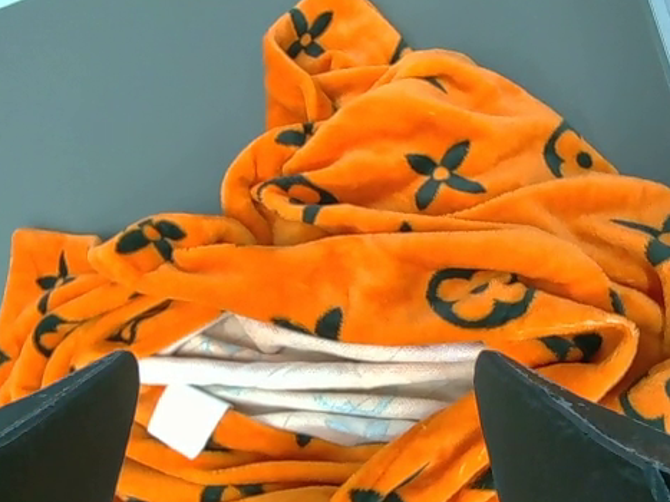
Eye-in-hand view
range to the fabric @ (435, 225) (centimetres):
33
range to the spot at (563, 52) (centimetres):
40
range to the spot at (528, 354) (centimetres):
30
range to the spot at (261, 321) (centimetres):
35
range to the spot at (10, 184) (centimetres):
49
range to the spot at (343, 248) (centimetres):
34
